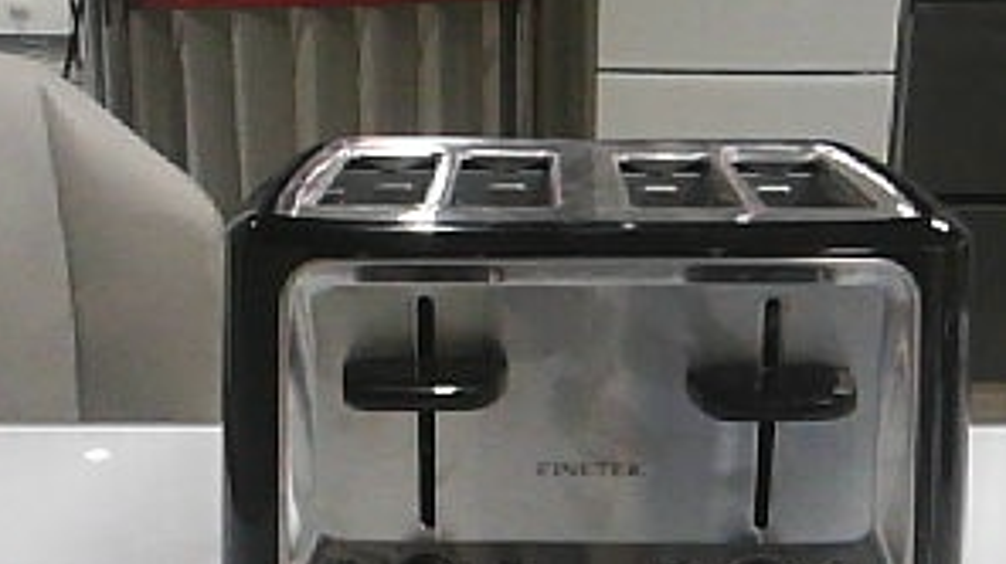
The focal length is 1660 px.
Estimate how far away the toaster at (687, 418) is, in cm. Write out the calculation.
True size ≈ 25.3 cm
Edges: (222, 413), (966, 421)
Size in the image = √((966 − 222)² + (421 − 413)²) = 744 px
Depth = focal length × true size ÷ size in the image = 1660 × 25.3 ÷ 744 = 56.4 cm
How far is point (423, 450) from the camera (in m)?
0.57
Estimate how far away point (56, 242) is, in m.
1.65
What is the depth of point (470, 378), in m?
0.55
